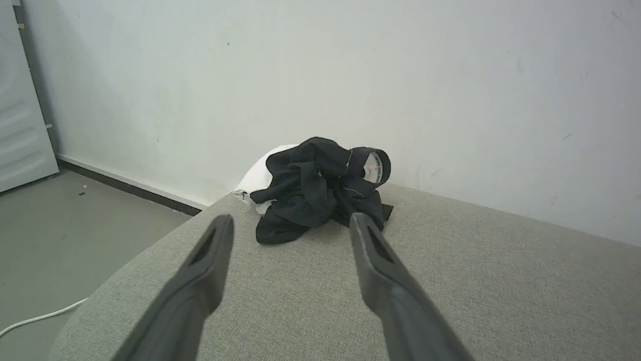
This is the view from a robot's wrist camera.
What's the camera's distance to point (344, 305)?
approx. 0.294 m
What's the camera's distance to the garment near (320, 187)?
approx. 0.354 m
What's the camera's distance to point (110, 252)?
approx. 0.880 m
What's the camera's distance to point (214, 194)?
approx. 0.991 m
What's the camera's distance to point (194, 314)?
approx. 0.070 m
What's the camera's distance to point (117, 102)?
approx. 0.991 m
